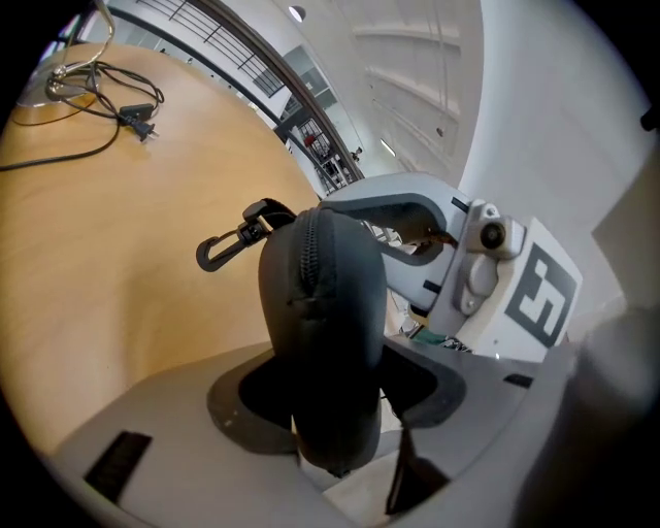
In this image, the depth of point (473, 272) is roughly 8.0 cm.
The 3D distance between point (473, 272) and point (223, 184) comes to 34.1 cm.
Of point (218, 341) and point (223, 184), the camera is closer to point (218, 341).
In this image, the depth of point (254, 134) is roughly 38.0 cm.
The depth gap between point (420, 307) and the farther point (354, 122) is 386.3 cm.
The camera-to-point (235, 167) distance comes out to 25.9 cm.
